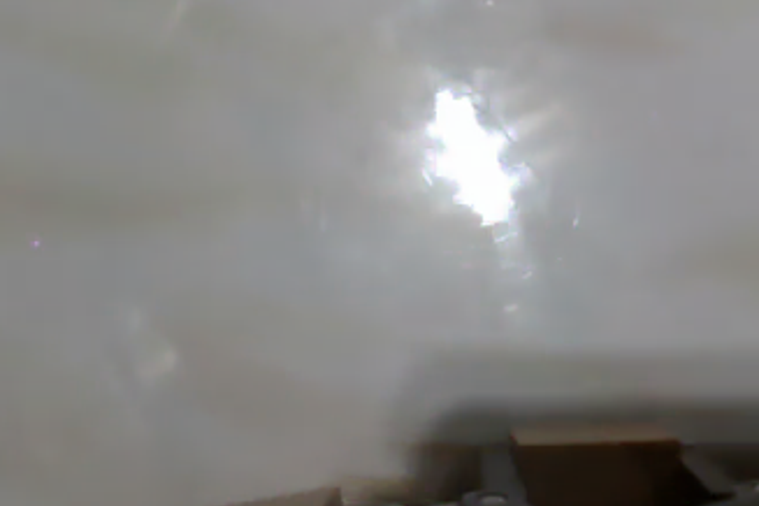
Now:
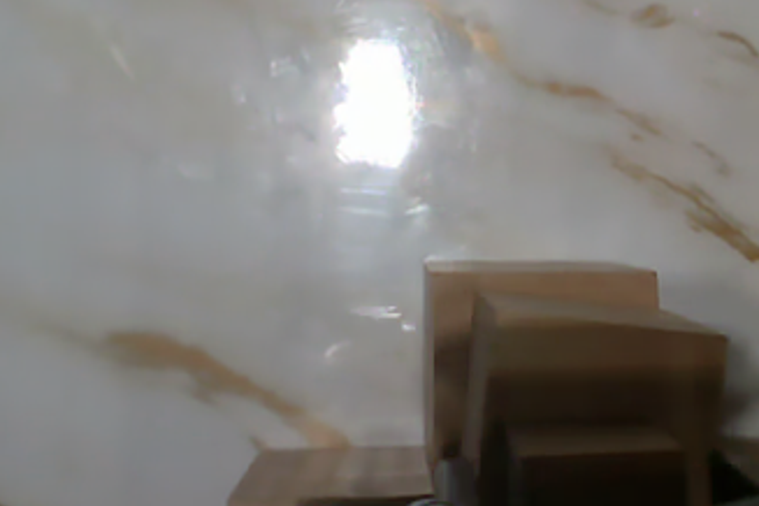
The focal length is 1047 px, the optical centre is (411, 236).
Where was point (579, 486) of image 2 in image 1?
moved
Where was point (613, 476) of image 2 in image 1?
moved
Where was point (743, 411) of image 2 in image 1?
out of view
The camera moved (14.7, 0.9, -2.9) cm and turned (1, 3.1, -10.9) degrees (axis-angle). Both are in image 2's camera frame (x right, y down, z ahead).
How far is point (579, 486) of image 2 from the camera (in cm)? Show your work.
Same point in image 1: it moved, so can't triangulate
Depth ≈ 17.9 cm
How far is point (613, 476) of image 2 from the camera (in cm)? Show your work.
Same point in image 1: it moved, so can't triangulate
Depth ≈ 17.9 cm
